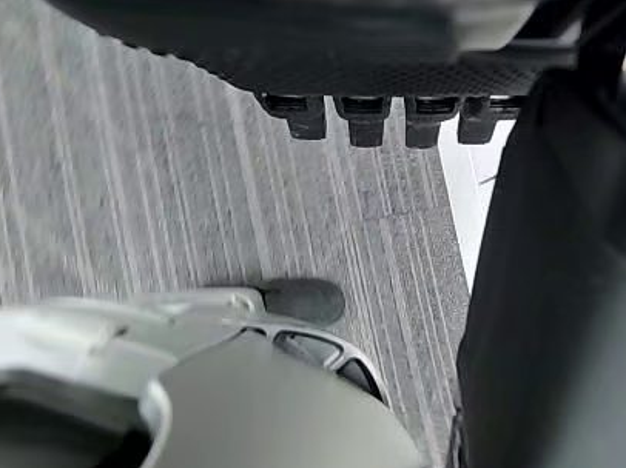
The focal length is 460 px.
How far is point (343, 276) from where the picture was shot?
0.63 m

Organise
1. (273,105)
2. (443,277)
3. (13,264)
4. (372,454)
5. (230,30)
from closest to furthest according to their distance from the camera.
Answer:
1. (230,30)
2. (372,454)
3. (273,105)
4. (13,264)
5. (443,277)

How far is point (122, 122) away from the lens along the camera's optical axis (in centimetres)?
59.2

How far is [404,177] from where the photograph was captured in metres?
0.65

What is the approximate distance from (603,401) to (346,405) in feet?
0.17

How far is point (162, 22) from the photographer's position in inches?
2.36

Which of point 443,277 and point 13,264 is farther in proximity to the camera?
point 443,277

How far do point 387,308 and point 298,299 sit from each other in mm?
128

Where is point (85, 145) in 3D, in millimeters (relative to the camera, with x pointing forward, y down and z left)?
(584, -105, 261)

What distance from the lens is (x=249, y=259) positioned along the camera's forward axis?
0.61 m

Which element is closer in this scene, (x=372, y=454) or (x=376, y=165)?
(x=372, y=454)

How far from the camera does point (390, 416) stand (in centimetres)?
10.2

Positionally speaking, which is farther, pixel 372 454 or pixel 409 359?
pixel 409 359

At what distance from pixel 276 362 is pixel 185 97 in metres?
0.57

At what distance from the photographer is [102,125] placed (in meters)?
0.59

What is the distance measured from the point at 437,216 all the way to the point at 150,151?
1.283ft

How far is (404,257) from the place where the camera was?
648mm

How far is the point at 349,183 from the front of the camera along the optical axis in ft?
2.09

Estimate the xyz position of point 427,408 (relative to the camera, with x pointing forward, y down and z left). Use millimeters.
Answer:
(646, 251, -165)

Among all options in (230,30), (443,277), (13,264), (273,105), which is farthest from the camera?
(443,277)

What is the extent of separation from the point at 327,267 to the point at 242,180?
15.8 cm

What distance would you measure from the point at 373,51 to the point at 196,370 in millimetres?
55

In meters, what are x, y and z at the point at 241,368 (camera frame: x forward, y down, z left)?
(0.081, 0.023, 0.012)
